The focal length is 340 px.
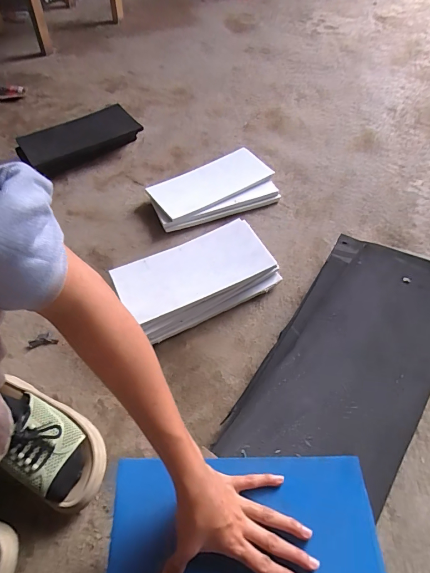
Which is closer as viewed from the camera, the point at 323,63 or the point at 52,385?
the point at 52,385

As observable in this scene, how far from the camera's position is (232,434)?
46.1 centimetres

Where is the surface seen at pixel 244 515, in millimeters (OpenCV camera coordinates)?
(29, 241, 364)

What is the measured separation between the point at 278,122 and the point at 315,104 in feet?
0.477

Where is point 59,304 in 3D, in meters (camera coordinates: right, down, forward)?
(-0.120, 0.014, 0.253)

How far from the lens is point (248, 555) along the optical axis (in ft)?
1.127

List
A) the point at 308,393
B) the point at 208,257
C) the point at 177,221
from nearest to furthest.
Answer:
1. the point at 308,393
2. the point at 208,257
3. the point at 177,221

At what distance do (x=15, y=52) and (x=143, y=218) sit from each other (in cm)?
99.6

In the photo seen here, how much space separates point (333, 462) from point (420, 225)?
1.911 feet

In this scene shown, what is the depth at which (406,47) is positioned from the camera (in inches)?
52.34

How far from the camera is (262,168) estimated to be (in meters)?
0.799

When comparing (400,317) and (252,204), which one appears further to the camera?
(252,204)

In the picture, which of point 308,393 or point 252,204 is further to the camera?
point 252,204

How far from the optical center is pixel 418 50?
130.5cm

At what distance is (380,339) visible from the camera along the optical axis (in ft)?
1.783

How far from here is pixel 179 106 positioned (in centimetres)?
100.5

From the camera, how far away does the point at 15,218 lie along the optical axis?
0.648 feet

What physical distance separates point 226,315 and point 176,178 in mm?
362

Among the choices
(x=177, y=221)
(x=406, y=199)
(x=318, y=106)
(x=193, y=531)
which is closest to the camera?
(x=193, y=531)

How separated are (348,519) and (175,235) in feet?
1.813

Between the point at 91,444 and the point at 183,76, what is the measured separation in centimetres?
115.7

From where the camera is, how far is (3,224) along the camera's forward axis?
0.634 ft

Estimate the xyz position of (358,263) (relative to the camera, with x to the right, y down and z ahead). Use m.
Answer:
(0.256, -0.042, 0.625)
